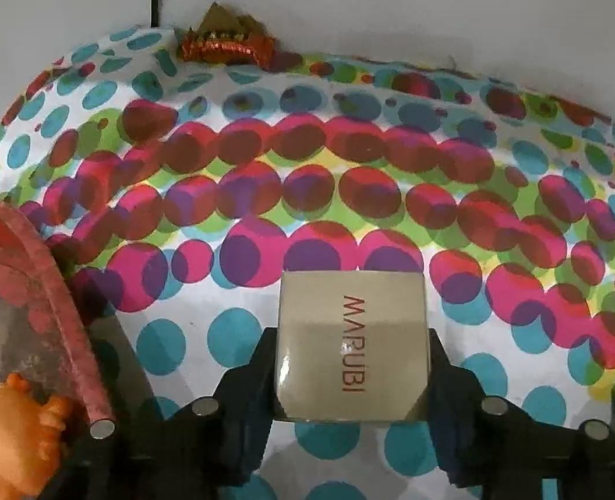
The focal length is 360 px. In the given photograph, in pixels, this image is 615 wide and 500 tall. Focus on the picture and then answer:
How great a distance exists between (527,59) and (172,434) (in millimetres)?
263

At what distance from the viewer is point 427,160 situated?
174 millimetres

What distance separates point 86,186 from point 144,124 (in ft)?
0.164

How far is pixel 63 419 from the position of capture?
0.402ft

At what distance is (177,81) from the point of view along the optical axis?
0.213m

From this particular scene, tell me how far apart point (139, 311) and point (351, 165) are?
12.2 centimetres

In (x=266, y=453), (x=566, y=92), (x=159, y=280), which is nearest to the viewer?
(x=266, y=453)

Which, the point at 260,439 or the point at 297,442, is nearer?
the point at 260,439

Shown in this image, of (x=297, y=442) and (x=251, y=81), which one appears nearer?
(x=297, y=442)

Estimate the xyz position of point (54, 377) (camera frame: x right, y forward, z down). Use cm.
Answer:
(-12.6, 13.6, 6.1)

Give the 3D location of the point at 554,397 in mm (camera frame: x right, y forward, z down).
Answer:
(104, 118, 65)

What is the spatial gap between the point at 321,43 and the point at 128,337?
0.700 feet

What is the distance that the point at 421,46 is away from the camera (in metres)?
0.200

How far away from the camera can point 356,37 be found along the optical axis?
20.7 cm

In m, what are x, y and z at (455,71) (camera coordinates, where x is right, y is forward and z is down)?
(0.096, 0.205, -0.120)

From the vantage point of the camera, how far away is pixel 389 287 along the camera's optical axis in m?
0.102

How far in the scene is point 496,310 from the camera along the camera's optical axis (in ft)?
0.453

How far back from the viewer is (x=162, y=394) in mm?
133

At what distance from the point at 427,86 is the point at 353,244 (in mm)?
121

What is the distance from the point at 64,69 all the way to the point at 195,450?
275 millimetres

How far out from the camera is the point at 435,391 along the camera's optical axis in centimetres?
8.5

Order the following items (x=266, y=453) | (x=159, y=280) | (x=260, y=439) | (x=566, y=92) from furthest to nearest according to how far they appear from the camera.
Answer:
1. (x=566, y=92)
2. (x=159, y=280)
3. (x=266, y=453)
4. (x=260, y=439)

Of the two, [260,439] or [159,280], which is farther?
[159,280]
